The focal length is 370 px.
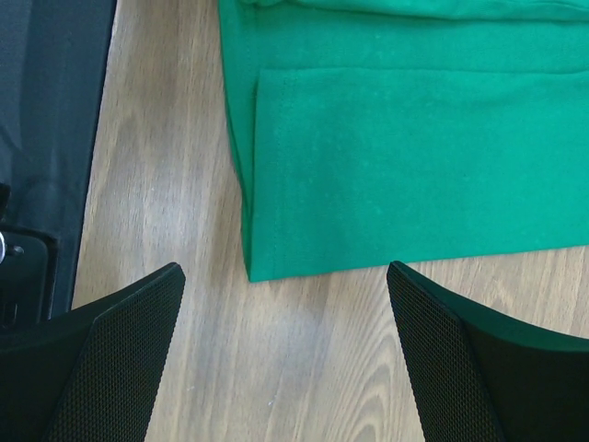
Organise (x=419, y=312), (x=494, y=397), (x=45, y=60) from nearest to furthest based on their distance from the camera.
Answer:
(x=494, y=397), (x=419, y=312), (x=45, y=60)

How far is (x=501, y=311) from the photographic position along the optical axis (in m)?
0.23

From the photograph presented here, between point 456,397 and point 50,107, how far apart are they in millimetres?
218

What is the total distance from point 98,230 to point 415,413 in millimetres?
224

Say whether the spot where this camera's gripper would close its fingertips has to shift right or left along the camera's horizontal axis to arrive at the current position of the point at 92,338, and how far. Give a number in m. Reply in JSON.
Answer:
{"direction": "left", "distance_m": 0.043}

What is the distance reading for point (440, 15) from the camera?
0.646ft

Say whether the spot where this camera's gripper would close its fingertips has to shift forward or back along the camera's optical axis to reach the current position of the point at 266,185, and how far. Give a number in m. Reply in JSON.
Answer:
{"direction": "forward", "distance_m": 0.051}

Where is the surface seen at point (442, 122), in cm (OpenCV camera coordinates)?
(8.2, -5.7, 20.5)

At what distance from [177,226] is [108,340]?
0.377 ft

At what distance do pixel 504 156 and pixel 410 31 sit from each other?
89mm

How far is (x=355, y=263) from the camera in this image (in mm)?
213

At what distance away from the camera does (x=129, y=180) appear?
196 mm

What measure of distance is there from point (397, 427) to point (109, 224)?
217 mm

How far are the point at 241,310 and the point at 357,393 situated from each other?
3.61 inches

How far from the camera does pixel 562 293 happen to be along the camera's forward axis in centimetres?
23.4

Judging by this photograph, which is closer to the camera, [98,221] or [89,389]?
[89,389]

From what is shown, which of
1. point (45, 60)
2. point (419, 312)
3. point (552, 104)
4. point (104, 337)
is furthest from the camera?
point (552, 104)

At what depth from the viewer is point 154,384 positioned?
0.12 m

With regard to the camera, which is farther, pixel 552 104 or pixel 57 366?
pixel 552 104

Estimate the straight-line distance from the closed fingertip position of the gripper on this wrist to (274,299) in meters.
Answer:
0.07

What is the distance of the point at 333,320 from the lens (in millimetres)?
220

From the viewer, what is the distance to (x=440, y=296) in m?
0.10

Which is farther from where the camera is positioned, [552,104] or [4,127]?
[552,104]

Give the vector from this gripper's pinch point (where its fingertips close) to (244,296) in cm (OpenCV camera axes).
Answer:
(-2.5, 2.3, 6.3)

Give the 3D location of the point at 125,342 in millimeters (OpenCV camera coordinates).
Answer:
(-48, 33, 102)

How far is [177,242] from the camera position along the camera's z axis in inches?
8.03

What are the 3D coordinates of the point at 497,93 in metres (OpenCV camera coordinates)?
(0.114, -0.074, 0.204)
